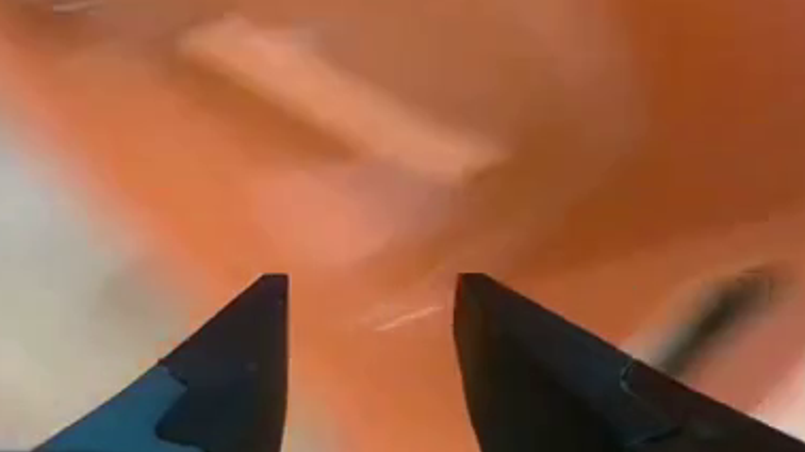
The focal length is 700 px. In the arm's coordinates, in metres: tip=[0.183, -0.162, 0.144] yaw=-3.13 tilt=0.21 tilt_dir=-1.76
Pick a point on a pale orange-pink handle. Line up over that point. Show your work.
Pale orange-pink handle: at (326, 101)
Spot straight below the gripper: (334, 180)
Offset right in the picture ~ -0.004 m
Offset up in the picture ~ 0.029 m
Picture right, in the arm's axes = (cos(yaw), sin(yaw)) = (cos(-3.13), sin(-3.13)) = (-1.000, -0.012)
Picture up, in the arm's axes = (-sin(yaw), cos(yaw)) = (0.012, -1.000)
Move = offset right * picture right + offset up * picture up = -0.004 * (-1.000, -0.012) + 0.029 * (0.012, -1.000) = (0.004, -0.029) m
New position = tip + move = (0.183, -0.162) + (0.004, -0.029) = (0.187, -0.191) m
Distance to move = sqrt(0.004**2 + (-0.029)**2) = 0.029 m
Lined up before the move (within 0.02 m)? 0.029 >= 0.02, so no
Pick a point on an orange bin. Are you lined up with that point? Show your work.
Orange bin: at (667, 26)
Spot straight below the gripper: (334, 180)
Offset right in the picture ~ 0.120 m
Offset up in the picture ~ 0.057 m
Picture right, in the arm's axes = (cos(yaw), sin(yaw)) = (cos(-3.13), sin(-3.13)) = (-1.000, -0.012)
Picture up, in the arm's axes = (-sin(yaw), cos(yaw)) = (0.012, -1.000)
Move = offset right * picture right + offset up * picture up = 0.120 * (-1.000, -0.012) + 0.057 * (0.012, -1.000) = (-0.119, -0.058) m
New position = tip + move = (0.183, -0.162) + (-0.119, -0.058) = (0.064, -0.220) m
Distance to move = sqrt((-0.119)**2 + (-0.058)**2) = 0.132 m
Lined up (within 0.02 m)? 0.132 >= 0.02, so no
